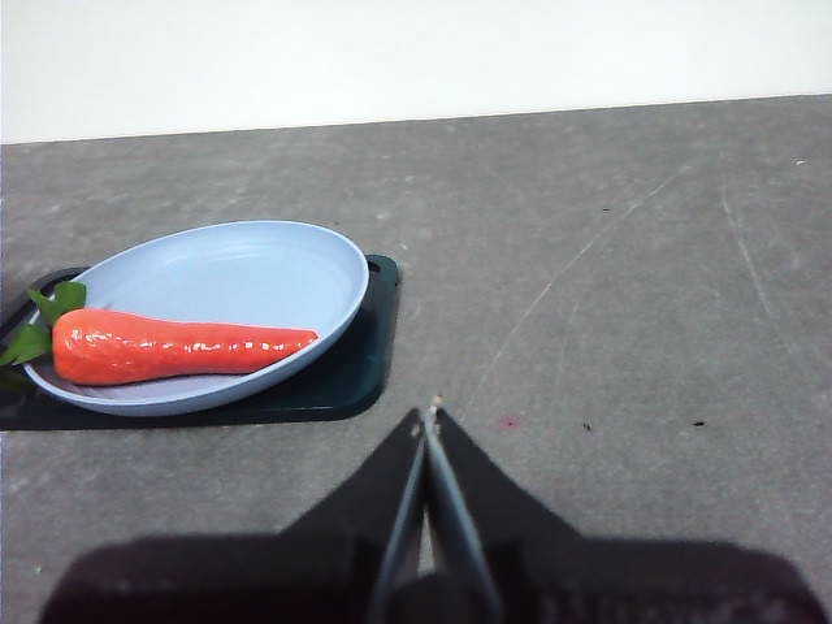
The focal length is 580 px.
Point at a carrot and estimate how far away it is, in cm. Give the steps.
Location: (102, 347)
Opposite edges: (52, 346), (304, 346)
Size in the image = 304 - 52 = 252 px
Actual size: about 12.7 cm
Depth = focal length * actual size / size in the image = 580 * 12.7 / 252 = 29.2 cm
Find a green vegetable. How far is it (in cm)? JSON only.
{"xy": [30, 343], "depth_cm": 31.3}
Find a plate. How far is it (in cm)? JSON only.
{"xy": [273, 273], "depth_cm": 40.9}
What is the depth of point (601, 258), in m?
0.419
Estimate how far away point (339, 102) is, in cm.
72.7
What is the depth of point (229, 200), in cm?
55.9
